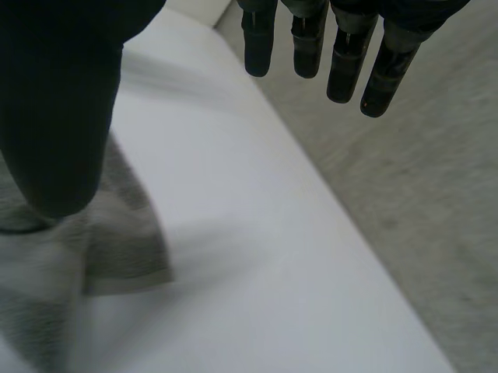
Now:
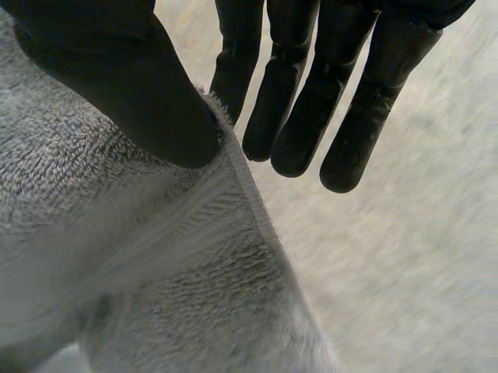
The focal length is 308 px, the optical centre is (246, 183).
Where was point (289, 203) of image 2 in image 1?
[474, 171]
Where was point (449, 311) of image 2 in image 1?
out of view
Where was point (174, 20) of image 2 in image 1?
out of view
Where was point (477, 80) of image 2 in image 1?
out of view
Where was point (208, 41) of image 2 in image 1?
out of view
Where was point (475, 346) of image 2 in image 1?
out of view
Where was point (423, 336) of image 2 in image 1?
out of view
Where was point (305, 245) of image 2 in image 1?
[482, 219]
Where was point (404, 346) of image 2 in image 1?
out of view
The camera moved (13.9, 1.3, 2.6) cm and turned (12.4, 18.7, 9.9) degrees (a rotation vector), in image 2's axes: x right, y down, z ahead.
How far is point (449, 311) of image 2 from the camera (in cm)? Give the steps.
Same point in image 1: out of view, so can't triangulate
Estimated depth ≈ 56.4 cm
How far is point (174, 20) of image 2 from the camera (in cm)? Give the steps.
Same point in image 1: out of view, so can't triangulate
Estimated depth ≈ 79.5 cm
